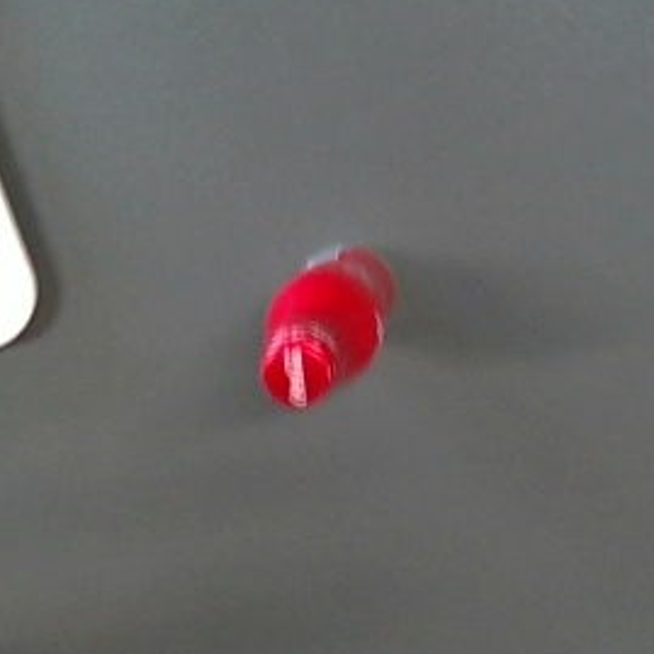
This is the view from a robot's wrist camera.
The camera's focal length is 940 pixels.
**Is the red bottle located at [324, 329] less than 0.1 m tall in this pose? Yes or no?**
No.

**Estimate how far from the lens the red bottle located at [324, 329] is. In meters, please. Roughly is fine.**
0.35

